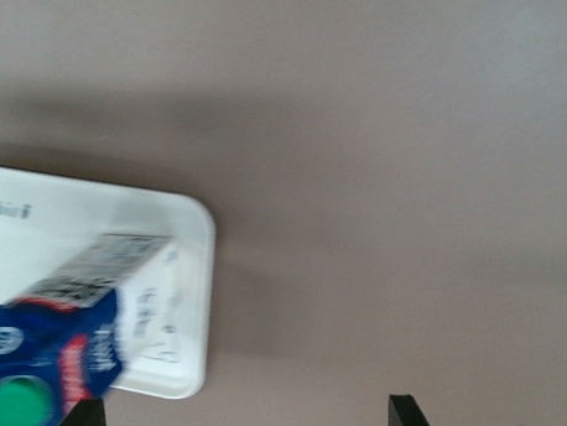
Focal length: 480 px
(1) For the fingertips to meet the green cap, what sideways, vertical and forward/back shift is required? Don't use digits.
Solution: Left five inches, down two inches, forward four inches.
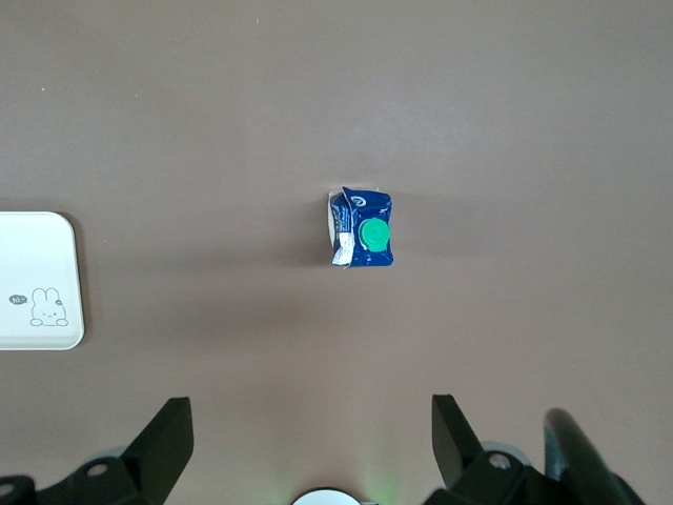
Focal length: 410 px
(2) For the fingertips to meet the green cap, what sideways, vertical and forward/back shift is required? Don't use digits.
Solution: Right two inches, up two inches, forward eleven inches.
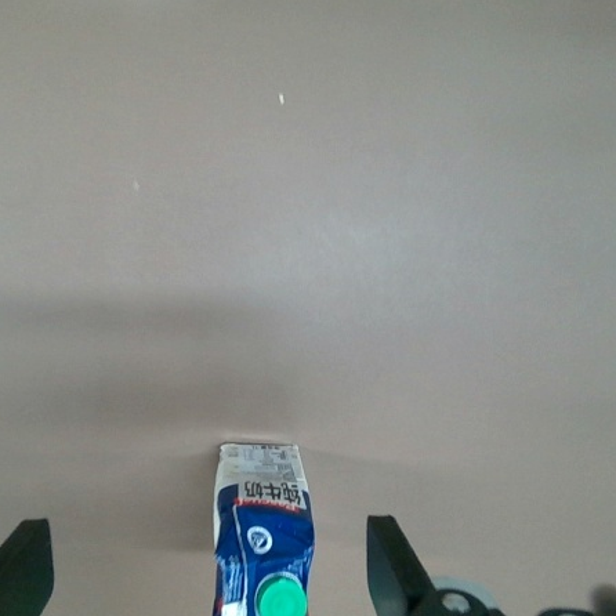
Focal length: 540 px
(3) For the fingertips to meet the green cap, what sideways, vertical and forward/back shift is required? Don't use digits.
Solution: Right one inch, down five inches, forward six inches.
